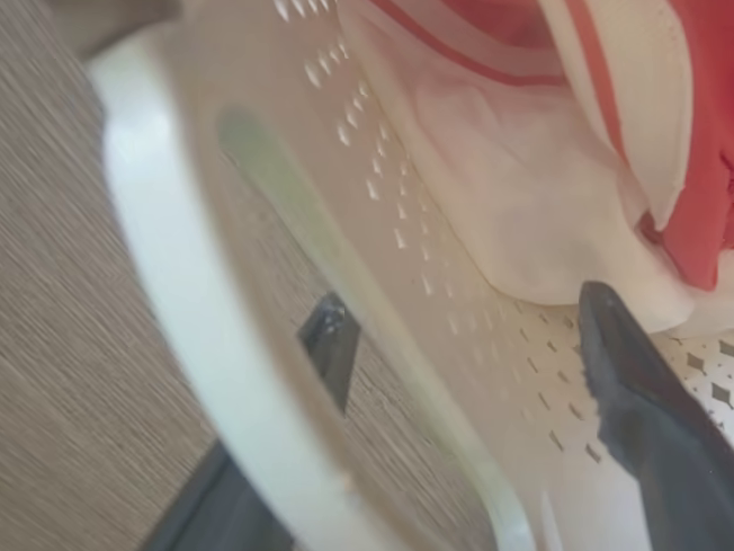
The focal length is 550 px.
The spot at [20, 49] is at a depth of 8.9in.
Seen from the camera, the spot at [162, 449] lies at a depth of 11.8in.
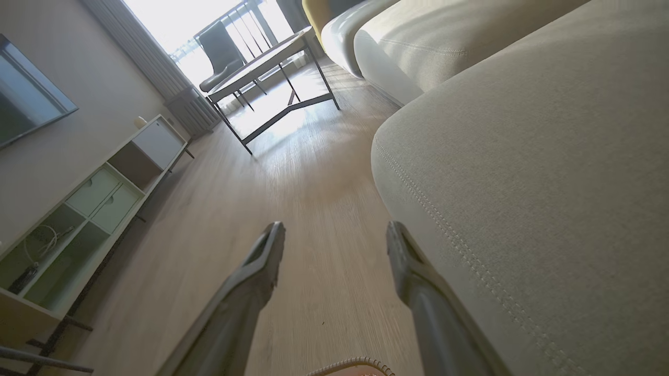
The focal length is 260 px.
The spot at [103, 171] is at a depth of 61.0in.
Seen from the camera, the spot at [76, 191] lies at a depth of 54.3in.
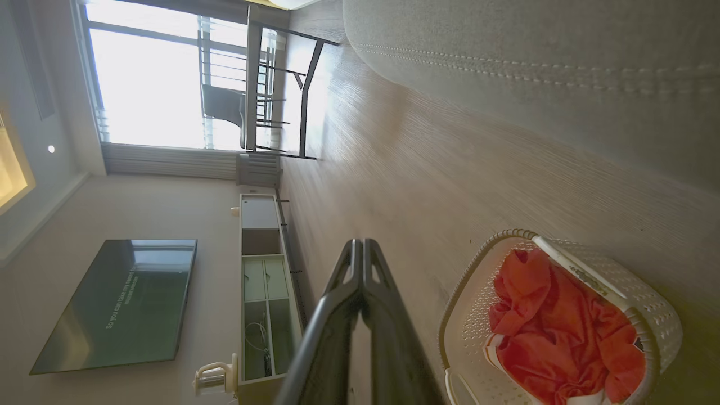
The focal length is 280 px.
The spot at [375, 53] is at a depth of 12.2in.
